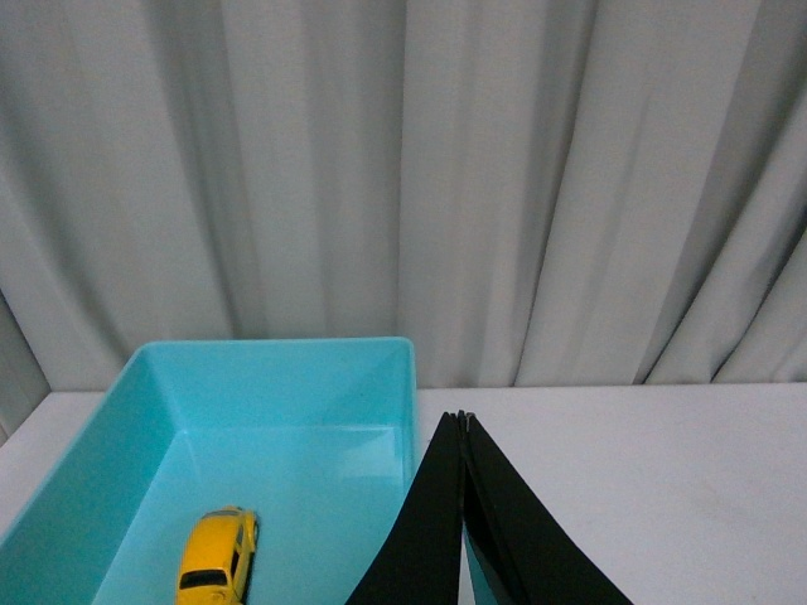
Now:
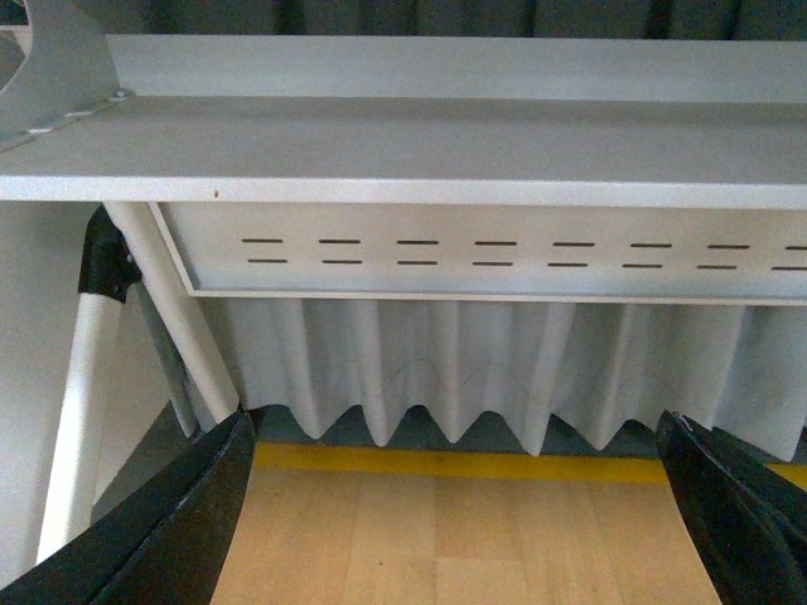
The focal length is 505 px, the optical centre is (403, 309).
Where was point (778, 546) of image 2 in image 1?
on the gripper
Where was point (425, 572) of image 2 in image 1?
out of view
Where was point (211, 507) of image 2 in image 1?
on the gripper
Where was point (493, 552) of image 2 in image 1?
out of view
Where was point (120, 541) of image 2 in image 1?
on the gripper
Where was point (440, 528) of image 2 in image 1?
out of view
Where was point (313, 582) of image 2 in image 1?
out of view
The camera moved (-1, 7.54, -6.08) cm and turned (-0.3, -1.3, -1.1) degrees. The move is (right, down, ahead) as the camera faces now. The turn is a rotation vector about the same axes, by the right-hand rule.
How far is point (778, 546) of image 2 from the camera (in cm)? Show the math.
Match in image 1: it moves with the camera, so can't triangulate
Depth by eye ≈ 7.0 cm
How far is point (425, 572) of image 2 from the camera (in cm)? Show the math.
Match in image 1: out of view, so can't triangulate
Depth by eye ≈ 65.6 cm
